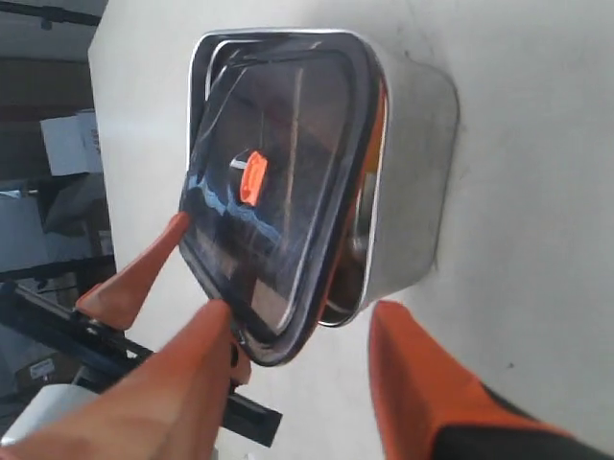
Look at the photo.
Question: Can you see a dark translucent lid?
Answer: Yes

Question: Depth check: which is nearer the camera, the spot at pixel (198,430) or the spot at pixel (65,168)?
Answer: spot at pixel (198,430)

